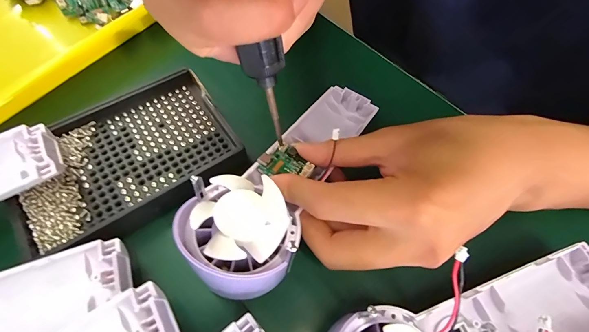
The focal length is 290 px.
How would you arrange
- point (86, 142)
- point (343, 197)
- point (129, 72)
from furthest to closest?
point (129, 72) → point (86, 142) → point (343, 197)

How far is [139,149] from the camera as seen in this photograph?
206 millimetres

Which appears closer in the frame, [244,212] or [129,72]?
[244,212]

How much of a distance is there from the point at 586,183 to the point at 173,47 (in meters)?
0.34

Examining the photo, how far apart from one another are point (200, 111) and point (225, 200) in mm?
99

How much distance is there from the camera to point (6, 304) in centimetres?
15.3

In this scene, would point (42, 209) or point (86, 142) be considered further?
point (86, 142)

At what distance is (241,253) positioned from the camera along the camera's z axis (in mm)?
135

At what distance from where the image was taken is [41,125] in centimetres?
18.5

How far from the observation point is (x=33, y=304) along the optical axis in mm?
154

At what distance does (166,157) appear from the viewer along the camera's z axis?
0.20 meters

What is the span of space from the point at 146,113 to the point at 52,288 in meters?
0.12

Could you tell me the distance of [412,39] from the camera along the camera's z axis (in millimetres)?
276

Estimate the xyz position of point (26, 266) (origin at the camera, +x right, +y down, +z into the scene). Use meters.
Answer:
(-0.139, 0.052, 0.153)

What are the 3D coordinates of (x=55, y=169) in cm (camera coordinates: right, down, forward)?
(-14.0, 0.2, 17.2)

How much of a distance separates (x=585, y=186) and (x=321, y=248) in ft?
0.52

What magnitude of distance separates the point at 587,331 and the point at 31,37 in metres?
0.59

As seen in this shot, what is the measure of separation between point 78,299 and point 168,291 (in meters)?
0.04

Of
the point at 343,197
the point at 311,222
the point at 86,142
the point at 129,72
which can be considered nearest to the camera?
the point at 343,197

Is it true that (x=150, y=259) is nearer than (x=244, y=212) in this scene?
No

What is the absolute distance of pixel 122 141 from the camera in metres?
0.21

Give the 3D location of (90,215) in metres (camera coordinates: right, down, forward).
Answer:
(-0.126, 0.031, 0.182)

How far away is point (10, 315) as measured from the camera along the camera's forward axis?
15.2 centimetres
